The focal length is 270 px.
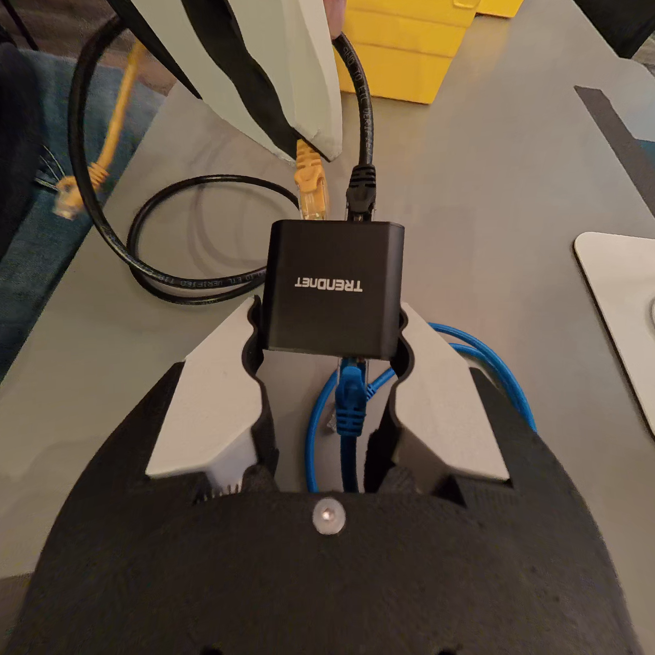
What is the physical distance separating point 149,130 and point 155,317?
23.0 cm

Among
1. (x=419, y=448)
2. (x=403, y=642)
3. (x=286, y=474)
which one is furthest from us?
(x=286, y=474)

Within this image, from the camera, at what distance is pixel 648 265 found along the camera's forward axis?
0.28 meters

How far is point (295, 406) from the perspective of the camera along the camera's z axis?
0.617ft

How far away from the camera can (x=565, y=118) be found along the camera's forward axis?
394 millimetres

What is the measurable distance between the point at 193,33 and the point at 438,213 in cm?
24.7

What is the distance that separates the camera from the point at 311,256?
102 millimetres

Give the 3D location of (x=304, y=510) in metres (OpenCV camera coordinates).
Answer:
(-0.004, 0.034, 0.050)

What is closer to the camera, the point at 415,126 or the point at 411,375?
the point at 411,375

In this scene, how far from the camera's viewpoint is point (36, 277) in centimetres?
22.5

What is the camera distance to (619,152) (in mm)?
369

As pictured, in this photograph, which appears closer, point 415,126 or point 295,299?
point 295,299

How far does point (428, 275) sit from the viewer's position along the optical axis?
9.78 inches

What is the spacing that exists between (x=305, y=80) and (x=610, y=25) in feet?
4.42

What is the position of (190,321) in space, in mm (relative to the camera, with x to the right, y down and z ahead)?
(-103, -4, 206)

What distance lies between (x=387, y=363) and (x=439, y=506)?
0.16 m

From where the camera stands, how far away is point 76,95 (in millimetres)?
128
